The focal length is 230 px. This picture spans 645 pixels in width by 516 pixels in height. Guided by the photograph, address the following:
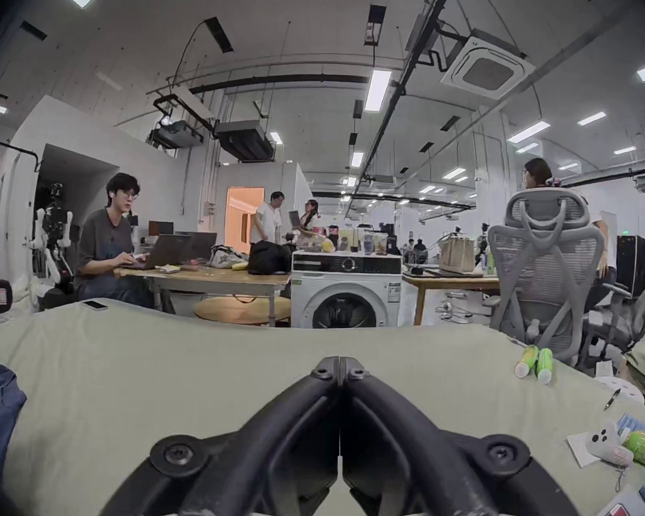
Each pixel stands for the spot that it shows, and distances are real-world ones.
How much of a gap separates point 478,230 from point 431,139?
13.263 feet

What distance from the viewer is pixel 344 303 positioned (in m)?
1.23

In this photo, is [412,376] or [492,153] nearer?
[412,376]

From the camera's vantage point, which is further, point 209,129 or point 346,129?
point 346,129

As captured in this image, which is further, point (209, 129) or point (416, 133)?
point (416, 133)

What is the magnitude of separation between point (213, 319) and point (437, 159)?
8.56m

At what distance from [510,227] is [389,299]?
2.300 feet

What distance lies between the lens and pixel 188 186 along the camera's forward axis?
5.32 meters

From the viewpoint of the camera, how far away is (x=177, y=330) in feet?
2.38

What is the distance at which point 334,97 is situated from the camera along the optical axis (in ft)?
18.41

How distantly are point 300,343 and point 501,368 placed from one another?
0.63 m

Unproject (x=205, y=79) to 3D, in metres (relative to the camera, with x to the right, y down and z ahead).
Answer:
(-2.903, -4.265, 4.082)

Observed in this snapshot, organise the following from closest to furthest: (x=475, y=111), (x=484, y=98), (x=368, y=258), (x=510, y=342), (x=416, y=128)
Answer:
(x=510, y=342) → (x=368, y=258) → (x=484, y=98) → (x=475, y=111) → (x=416, y=128)

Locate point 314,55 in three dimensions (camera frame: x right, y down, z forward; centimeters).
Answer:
(-22.6, -369.1, 318.5)

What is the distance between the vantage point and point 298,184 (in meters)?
6.45

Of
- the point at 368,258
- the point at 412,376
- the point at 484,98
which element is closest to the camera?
the point at 412,376

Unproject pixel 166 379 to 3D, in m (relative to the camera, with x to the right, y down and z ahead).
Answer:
(-0.370, 0.281, 0.421)

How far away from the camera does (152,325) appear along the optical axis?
715 mm

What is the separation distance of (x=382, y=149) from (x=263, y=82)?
5.88 metres

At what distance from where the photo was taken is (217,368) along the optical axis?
51.7cm

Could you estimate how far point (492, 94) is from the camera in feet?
7.37

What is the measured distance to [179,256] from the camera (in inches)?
47.05

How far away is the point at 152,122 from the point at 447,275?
6739 mm
